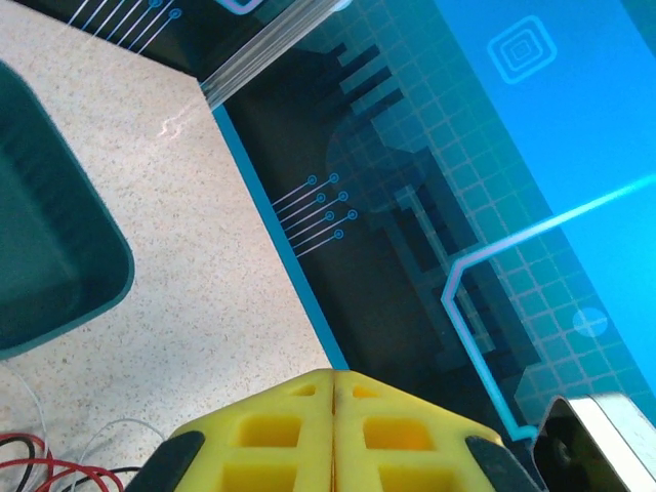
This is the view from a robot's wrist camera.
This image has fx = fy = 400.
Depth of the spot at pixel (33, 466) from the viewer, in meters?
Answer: Looks like 0.279 meters.
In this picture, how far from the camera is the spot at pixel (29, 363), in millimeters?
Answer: That's 305 millimeters.
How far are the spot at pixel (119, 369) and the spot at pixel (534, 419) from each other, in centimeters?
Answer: Straight line: 59.2 centimeters.
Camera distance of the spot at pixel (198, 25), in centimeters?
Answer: The depth is 62.6 centimeters.
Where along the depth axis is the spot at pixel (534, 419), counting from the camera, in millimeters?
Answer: Estimated at 615 millimeters.
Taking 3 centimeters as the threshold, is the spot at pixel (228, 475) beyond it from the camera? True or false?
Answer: True.
